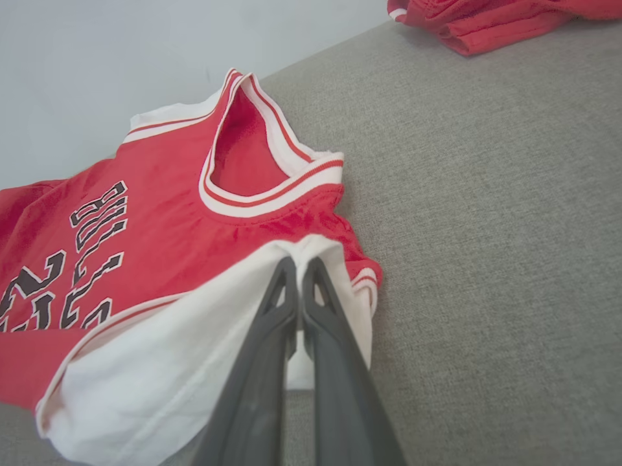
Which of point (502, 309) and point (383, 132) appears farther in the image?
point (383, 132)

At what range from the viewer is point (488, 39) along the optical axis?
0.729 feet

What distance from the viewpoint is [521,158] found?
0.158 m

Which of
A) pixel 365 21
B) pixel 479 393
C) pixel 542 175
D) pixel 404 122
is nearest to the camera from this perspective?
pixel 479 393

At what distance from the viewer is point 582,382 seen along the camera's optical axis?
9.9cm

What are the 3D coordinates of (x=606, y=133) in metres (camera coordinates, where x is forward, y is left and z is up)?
(0.150, -0.142, 0.048)

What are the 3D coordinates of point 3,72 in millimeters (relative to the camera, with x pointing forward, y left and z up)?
(516, 510, 268)

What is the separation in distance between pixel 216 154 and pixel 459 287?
0.207m

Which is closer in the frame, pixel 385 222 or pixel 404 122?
pixel 385 222

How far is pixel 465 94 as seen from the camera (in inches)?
8.00

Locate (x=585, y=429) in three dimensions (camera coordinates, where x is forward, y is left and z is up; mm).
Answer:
(92, -88, -63)

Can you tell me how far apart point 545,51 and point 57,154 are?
30.16 inches

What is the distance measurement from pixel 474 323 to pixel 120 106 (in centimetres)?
65.6

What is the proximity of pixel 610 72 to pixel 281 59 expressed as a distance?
1.526 ft

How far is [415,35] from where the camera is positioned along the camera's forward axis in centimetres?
28.9

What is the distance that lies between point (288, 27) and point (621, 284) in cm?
54.3

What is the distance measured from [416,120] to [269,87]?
0.194 m

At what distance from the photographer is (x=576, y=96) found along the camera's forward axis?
17.1 cm

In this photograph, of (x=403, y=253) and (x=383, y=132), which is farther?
(x=383, y=132)

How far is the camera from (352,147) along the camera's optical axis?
8.27 inches

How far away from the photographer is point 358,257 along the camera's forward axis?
14.6cm

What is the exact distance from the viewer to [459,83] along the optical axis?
21.4cm

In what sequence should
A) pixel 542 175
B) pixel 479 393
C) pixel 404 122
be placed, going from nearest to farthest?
pixel 479 393, pixel 542 175, pixel 404 122
